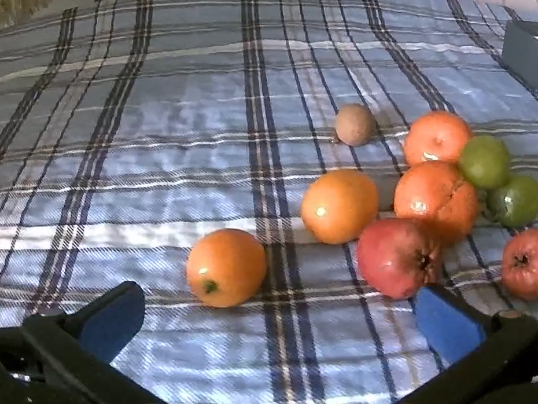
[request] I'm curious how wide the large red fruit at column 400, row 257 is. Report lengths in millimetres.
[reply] roughly 34 millimetres
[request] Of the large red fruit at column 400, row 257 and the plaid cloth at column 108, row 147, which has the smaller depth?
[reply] The large red fruit is the nearer one.
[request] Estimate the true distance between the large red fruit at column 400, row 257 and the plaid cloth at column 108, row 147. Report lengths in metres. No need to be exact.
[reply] It's about 0.19 metres.
